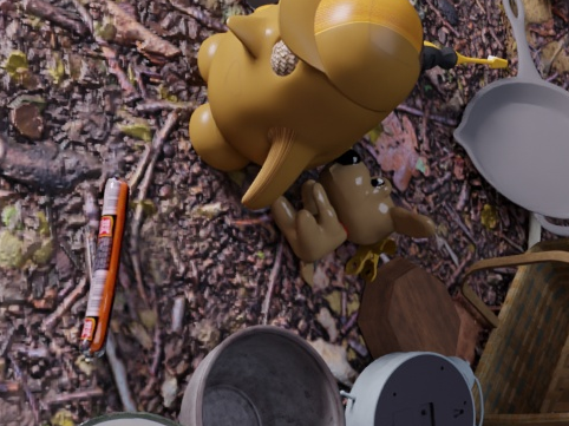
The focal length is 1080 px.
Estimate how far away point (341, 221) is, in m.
0.904
